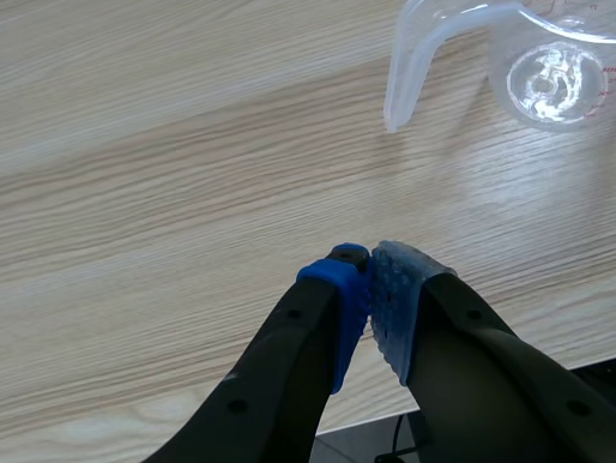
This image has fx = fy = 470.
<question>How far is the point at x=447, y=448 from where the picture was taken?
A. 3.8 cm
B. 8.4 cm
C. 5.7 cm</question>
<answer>B</answer>
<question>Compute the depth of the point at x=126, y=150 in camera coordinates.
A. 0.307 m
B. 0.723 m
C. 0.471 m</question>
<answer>A</answer>
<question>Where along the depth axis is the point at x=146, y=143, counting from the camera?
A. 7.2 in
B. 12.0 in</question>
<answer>B</answer>
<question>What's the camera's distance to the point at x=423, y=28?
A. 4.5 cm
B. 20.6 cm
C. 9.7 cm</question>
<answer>B</answer>
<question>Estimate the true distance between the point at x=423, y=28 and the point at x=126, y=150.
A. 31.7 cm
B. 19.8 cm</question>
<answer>B</answer>
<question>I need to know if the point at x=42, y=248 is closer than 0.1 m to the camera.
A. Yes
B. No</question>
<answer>B</answer>
